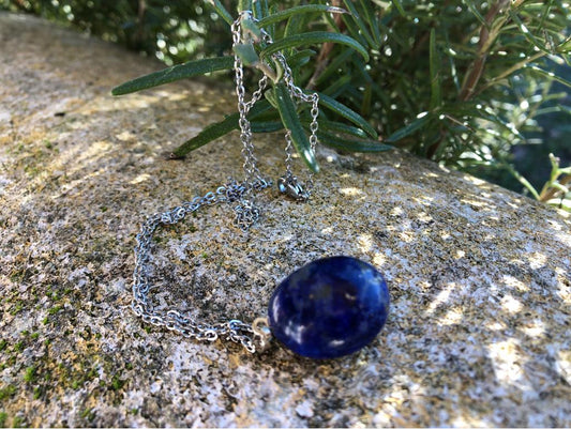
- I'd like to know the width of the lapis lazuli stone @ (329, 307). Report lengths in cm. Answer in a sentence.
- The lapis lazuli stone @ (329, 307) is approximately 1.6 centimeters in width.
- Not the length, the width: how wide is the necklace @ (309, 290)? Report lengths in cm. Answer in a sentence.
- The necklace @ (309, 290) is roughly 3.9 centimeters across.
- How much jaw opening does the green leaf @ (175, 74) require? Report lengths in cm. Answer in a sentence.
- The green leaf @ (175, 74) measures 0.3 centimeters across.
